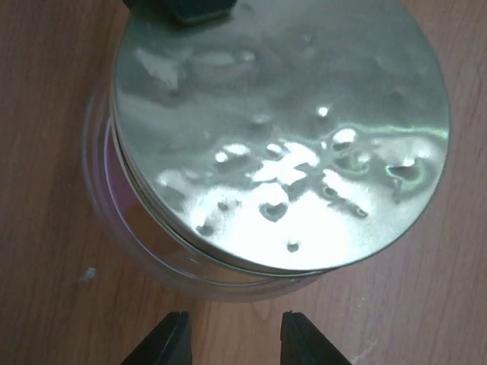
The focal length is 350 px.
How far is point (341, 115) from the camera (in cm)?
7.9
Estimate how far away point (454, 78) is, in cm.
15.6
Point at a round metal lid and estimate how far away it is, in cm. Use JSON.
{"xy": [283, 124], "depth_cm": 7.8}
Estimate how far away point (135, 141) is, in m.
0.076
